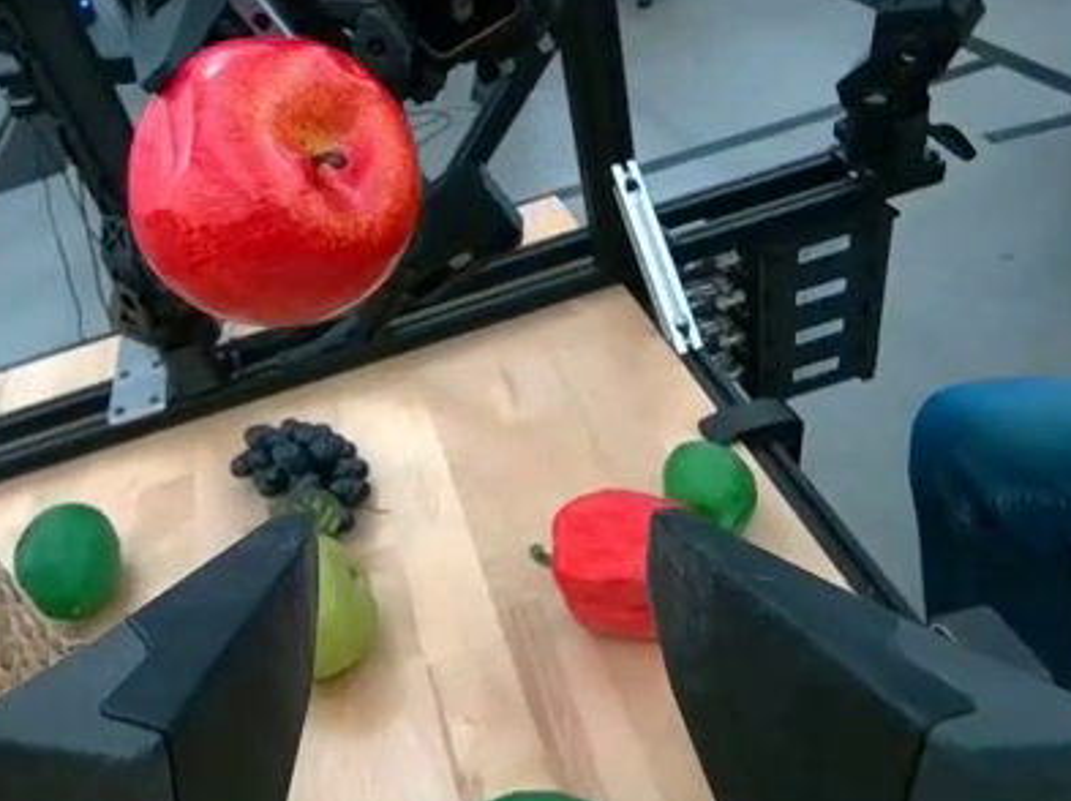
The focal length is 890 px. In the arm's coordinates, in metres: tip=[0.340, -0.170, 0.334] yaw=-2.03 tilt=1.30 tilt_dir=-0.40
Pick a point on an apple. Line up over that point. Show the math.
Apple: at (273, 178)
Going straight down, the gripper lands: below the picture
Error right in the picture ~ -0.044 m
Error up in the picture ~ 0.132 m
Picture right, in the arm's axes = (cos(yaw), sin(yaw)) = (cos(-2.03), sin(-2.03)) = (-0.443, -0.896)
Picture up, in the arm's axes = (-sin(yaw), cos(yaw)) = (0.896, -0.443)
Move = error right * picture right + error up * picture up = -0.044 * (-0.443, -0.896) + 0.132 * (0.896, -0.443) = (0.138, -0.019) m
Goal = tip + move = (0.340, -0.170) + (0.138, -0.019) = (0.478, -0.189) m
Distance to move = sqrt(0.138**2 + (-0.019)**2) = 0.139 m
Lined up to begin with (within 0.02 m)? 0.139 >= 0.02, so no
